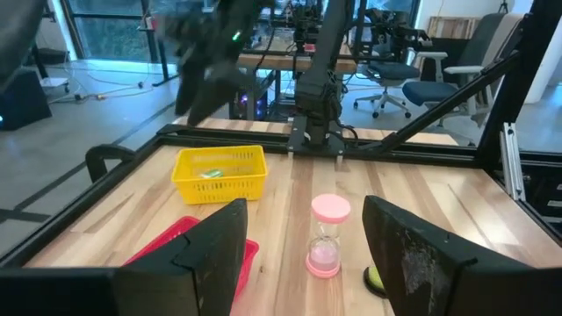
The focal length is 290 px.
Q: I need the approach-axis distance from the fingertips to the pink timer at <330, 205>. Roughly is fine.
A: Around 19 cm
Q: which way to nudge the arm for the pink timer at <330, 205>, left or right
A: Right
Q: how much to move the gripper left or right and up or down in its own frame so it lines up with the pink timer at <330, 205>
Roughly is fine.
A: Right: 4 cm; down: 10 cm
